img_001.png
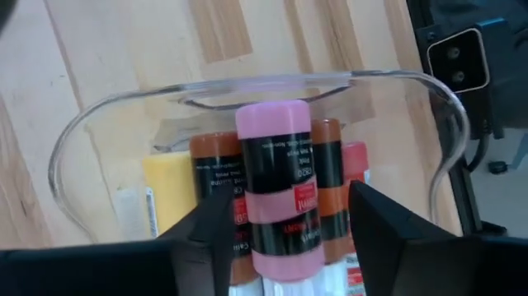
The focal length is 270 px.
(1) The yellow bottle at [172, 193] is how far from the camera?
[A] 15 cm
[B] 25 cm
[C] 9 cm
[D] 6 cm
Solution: A
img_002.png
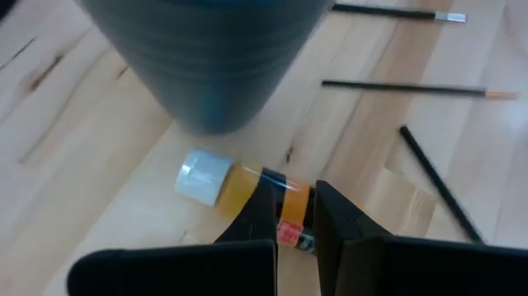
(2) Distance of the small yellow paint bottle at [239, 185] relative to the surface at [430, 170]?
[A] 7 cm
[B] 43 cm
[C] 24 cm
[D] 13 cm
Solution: D
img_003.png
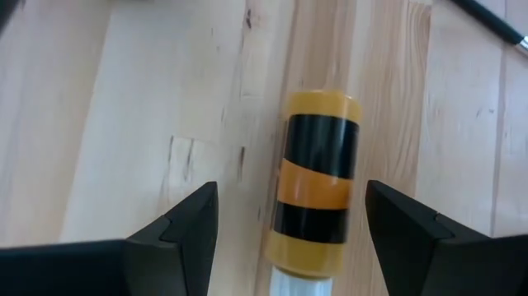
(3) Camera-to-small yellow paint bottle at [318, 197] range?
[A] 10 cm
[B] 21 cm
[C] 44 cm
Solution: A
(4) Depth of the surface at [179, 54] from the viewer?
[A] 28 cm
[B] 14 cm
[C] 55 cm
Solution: B
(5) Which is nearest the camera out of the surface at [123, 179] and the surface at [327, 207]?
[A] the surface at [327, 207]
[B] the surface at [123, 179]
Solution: A
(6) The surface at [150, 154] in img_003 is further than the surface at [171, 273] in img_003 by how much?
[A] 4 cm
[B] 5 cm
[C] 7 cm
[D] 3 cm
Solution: C
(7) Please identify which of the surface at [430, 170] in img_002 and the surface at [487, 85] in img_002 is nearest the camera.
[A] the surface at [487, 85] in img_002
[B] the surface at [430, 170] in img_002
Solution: B
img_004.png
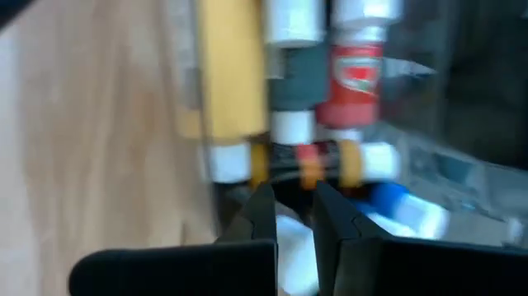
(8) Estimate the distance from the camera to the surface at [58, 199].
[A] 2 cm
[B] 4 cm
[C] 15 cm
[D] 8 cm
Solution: C
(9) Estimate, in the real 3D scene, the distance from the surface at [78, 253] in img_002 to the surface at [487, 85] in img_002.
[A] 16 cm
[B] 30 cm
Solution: B
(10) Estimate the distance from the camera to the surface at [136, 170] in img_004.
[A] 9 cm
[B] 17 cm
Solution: B
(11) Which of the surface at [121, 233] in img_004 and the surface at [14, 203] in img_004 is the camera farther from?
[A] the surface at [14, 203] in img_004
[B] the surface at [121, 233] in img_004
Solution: B
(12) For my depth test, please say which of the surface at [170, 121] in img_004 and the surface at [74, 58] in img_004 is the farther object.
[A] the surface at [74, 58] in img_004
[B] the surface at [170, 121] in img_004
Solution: B
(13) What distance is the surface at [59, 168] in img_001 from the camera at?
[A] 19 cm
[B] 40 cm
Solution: A
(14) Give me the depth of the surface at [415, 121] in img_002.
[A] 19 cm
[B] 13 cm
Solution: A
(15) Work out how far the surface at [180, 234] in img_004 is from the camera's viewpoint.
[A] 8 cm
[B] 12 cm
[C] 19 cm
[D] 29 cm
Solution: C
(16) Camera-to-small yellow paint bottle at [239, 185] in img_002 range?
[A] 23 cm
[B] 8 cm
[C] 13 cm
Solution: C
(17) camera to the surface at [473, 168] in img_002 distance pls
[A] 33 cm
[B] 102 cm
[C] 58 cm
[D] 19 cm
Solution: D
